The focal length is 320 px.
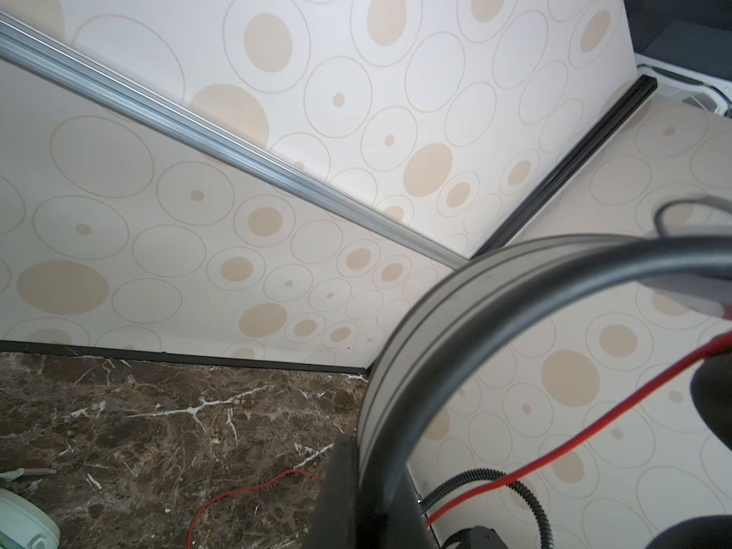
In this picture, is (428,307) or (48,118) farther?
(48,118)

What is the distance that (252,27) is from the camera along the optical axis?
1.224 feet

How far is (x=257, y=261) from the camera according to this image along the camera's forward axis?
23.82 inches

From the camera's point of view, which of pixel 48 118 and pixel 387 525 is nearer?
pixel 387 525

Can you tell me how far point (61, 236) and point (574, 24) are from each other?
0.849 meters

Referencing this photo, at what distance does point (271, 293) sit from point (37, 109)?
418mm

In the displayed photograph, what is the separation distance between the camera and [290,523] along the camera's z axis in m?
0.554

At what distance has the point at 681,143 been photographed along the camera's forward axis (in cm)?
61.4

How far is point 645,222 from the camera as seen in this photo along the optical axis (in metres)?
0.628

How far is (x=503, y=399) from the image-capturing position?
2.450 feet

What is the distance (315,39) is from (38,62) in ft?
0.935

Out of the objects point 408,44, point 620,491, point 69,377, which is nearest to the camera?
point 408,44

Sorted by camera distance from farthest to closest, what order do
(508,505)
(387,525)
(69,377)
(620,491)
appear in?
(508,505) → (620,491) → (69,377) → (387,525)

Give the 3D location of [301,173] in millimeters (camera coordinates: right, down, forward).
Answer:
(-100, -147, 494)

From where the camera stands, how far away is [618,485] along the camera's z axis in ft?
1.906

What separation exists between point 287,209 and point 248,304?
0.739 feet

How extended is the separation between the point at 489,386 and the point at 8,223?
898 millimetres

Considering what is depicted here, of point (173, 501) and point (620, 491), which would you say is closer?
point (173, 501)

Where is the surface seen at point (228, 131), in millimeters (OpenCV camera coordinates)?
(-189, -184, 435)

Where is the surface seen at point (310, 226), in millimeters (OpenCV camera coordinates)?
(-105, -84, 598)

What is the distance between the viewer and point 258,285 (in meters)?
0.643

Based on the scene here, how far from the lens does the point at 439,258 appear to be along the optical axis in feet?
2.507

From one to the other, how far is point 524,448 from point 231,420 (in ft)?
2.007
